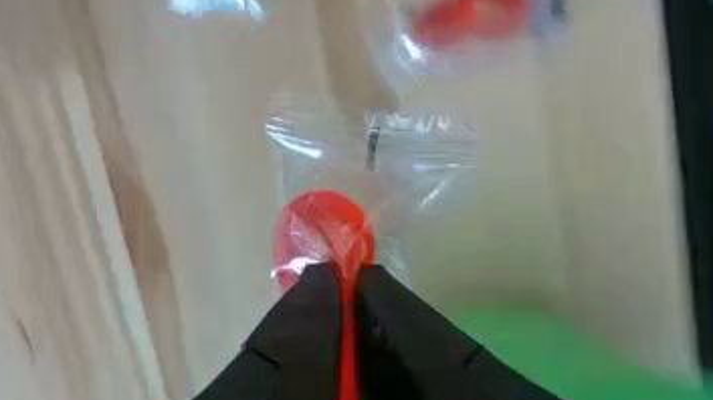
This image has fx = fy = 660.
Tell me the distance from the camera to point [520, 263]. (in centimeters) Tell me briefly.
Answer: Depth: 28.4 centimetres.
Find the depth of point [243, 196]. (in centimeters) Tell me briefly.
Answer: 26.0 centimetres or so.
How far back from the lens is point [409, 116], in centimeters? Tell me briefly.
Answer: 26.3 centimetres or so.
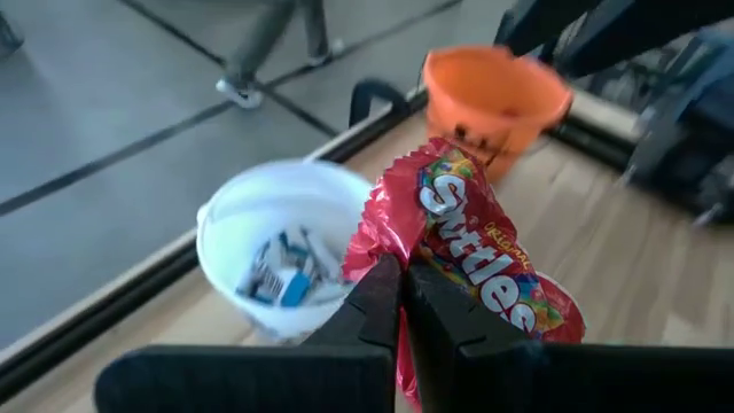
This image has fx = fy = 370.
Tell me the distance from the camera to the white bucket located at [276, 234]. (in centimeters) Tell me briefly.
Answer: Depth: 36.2 centimetres.
Find the depth of point [333, 137]. (in centimeters) Tell me briefly.
Answer: 190.8 centimetres or so.
How far back from the lens is the shiny red candy packet located at [482, 246], in centimeters? Tell me briefly.
Answer: 11.4 centimetres or so.
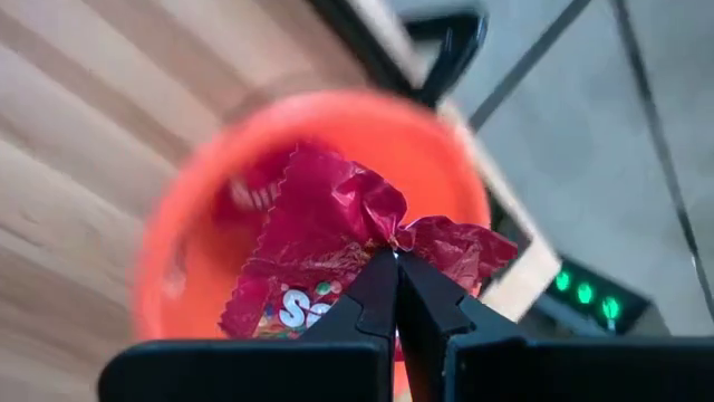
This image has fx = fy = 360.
Tell me the distance from the camera to the orange bucket located at [191, 212]. (in centimeters) Tell me briefly.
Answer: Depth: 13.0 centimetres.
Find the depth of point [39, 172]. (in centimeters) Tell me briefly.
Answer: 21.2 centimetres or so.
How far back from the lens is point [395, 267], in centimeters? Tell me briefly.
Answer: 9.0 centimetres or so.
